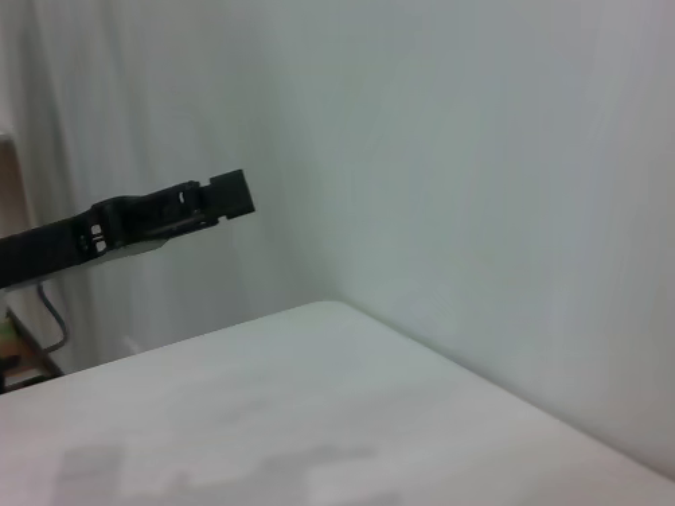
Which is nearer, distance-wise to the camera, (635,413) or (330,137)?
(635,413)

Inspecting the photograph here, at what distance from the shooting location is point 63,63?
1411 millimetres

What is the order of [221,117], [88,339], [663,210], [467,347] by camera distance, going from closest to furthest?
[663,210]
[467,347]
[221,117]
[88,339]

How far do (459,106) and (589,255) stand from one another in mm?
157

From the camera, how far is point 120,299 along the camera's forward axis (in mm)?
1477

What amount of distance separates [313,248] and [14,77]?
109.7 cm

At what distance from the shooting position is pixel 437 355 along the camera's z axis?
749 millimetres

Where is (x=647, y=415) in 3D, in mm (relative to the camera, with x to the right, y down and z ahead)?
(214, 112, 572)

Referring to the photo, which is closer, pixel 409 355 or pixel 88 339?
pixel 409 355

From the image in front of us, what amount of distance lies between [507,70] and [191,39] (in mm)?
521

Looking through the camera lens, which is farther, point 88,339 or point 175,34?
point 88,339

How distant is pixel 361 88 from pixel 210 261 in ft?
1.478

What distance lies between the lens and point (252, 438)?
0.655 metres

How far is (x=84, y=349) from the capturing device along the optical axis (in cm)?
176.6

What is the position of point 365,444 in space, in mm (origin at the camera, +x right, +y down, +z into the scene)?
(21, 147, 630)

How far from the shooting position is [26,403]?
75.0 centimetres

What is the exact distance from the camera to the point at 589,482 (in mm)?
568

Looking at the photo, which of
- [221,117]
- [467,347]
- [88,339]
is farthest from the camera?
[88,339]

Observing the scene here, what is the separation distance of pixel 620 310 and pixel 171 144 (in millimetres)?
726

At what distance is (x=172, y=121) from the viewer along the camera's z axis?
110.1cm

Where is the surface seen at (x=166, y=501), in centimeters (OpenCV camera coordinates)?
(-12.3, 17.8, 59.2)

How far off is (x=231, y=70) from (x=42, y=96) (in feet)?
2.548

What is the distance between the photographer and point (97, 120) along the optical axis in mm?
1343
